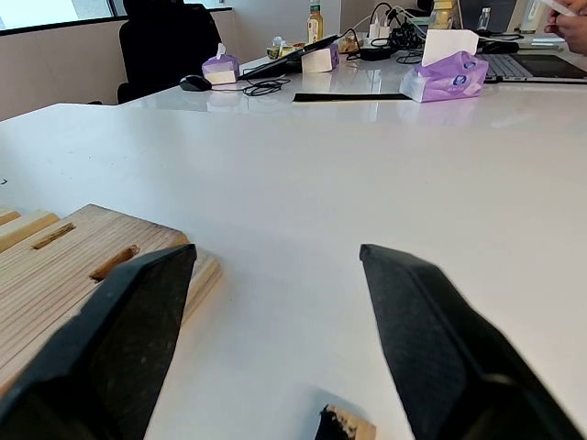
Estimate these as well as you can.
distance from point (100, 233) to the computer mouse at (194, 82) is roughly seventy-one centimetres
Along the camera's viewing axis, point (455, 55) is fifty-two centimetres out.
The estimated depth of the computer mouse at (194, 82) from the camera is eighty centimetres.
